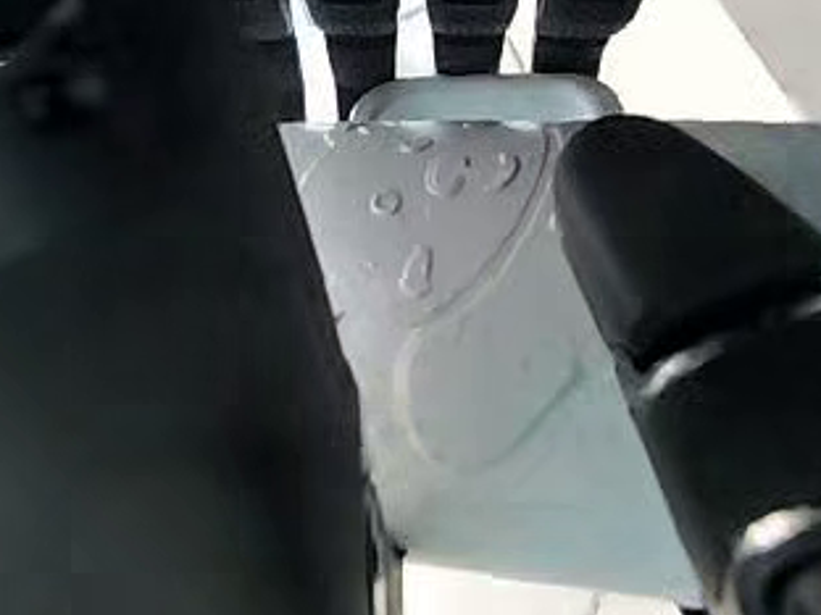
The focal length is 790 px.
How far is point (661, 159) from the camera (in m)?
0.087
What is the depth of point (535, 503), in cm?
9.5
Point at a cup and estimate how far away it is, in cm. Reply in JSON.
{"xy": [472, 356], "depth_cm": 10.1}
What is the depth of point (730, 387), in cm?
7.1
